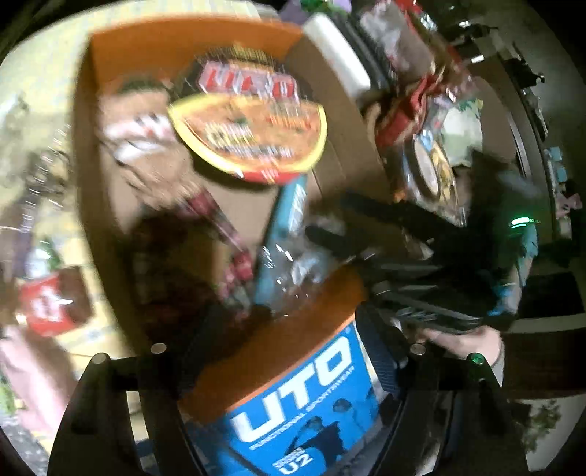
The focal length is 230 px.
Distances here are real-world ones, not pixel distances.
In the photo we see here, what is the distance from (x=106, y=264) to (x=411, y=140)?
1.129 feet

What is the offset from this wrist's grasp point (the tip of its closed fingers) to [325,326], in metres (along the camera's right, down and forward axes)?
(0.029, 0.028, 0.033)

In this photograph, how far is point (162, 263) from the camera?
15.4cm

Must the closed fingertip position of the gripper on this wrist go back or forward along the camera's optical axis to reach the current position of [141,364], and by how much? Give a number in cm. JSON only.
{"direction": "back", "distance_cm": 7.0}

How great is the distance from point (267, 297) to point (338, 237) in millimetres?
82

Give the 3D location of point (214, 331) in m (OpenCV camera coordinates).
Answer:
(-0.034, 0.041, 0.096)

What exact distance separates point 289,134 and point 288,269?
0.423ft

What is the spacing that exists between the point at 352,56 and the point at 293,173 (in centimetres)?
22.8

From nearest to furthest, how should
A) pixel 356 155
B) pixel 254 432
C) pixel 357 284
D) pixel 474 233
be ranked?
pixel 474 233
pixel 254 432
pixel 357 284
pixel 356 155

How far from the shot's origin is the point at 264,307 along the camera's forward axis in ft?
0.62

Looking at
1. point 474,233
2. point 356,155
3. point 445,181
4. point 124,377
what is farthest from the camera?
point 445,181

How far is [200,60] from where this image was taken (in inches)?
6.00

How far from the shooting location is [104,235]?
110mm

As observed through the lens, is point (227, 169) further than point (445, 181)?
No

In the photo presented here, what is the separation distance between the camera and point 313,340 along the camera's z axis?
15.1 cm

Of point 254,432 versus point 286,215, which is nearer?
point 254,432

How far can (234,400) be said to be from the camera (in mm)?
111

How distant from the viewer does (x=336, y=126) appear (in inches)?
9.12

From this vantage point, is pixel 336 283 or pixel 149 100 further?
pixel 336 283

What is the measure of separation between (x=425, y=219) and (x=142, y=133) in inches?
9.83

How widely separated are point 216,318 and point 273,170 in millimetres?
134

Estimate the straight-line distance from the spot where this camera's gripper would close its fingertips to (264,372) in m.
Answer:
0.05

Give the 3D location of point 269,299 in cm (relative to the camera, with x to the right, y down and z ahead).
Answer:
(-1.6, 4.9, 19.2)

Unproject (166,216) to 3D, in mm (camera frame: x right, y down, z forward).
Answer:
(-94, -21, 155)

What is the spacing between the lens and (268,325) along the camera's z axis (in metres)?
0.19

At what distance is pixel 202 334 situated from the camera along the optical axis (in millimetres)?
85

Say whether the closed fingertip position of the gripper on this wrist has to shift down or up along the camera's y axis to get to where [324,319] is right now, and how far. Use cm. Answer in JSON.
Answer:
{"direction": "down", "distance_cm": 2.6}
